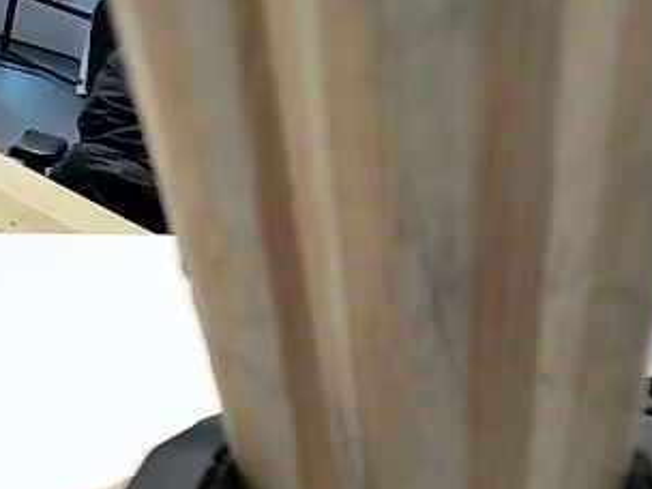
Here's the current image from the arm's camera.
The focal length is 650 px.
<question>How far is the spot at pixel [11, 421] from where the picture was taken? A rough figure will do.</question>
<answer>33 cm.</answer>
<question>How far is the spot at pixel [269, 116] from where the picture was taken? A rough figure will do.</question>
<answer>6 cm.</answer>
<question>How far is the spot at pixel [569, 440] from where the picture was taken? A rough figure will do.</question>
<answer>6 cm.</answer>
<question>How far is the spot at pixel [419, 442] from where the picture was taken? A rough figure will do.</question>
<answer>6 cm.</answer>
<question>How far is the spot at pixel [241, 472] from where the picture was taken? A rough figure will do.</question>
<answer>7 cm.</answer>
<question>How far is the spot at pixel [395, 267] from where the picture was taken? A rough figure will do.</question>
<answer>6 cm.</answer>
